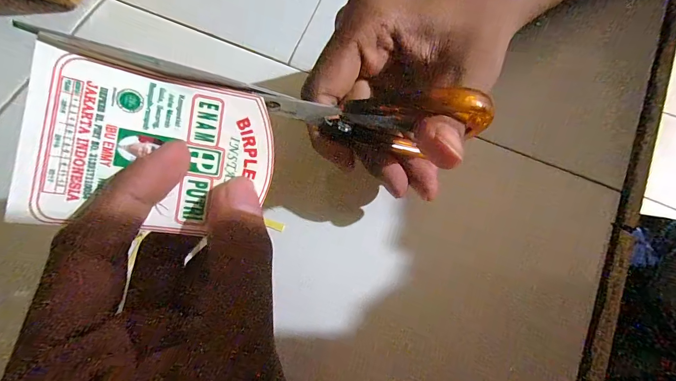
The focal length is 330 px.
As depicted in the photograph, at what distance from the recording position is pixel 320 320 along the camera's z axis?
0.18 meters

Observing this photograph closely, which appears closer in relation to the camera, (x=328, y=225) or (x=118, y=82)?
(x=118, y=82)

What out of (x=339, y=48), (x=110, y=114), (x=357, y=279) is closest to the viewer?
(x=110, y=114)

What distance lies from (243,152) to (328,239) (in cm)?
8.7

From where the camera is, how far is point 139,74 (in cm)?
11.8

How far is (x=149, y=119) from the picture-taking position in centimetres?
12.0

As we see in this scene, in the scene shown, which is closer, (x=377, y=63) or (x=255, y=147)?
(x=255, y=147)

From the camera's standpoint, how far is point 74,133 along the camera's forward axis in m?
0.11

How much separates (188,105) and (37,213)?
2.25 inches

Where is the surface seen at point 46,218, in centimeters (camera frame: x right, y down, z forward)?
(-9.1, 0.9, 10.5)

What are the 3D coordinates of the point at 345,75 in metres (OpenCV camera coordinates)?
(0.004, -0.053, 0.154)

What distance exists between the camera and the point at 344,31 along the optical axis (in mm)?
150

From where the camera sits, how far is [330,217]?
0.664ft

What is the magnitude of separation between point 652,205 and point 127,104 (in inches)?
50.87

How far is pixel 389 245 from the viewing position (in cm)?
19.3

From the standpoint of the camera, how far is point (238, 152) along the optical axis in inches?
5.07

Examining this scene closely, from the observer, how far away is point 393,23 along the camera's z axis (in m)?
0.15

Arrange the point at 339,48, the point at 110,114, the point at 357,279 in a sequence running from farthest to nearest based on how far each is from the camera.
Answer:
the point at 357,279 > the point at 339,48 > the point at 110,114

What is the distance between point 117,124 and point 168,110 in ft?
0.06

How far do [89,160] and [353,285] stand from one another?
0.440 ft

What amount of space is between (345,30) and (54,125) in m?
0.12

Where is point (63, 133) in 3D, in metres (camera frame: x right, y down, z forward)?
(-0.087, -0.018, 0.107)

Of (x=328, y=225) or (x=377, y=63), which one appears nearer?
(x=377, y=63)
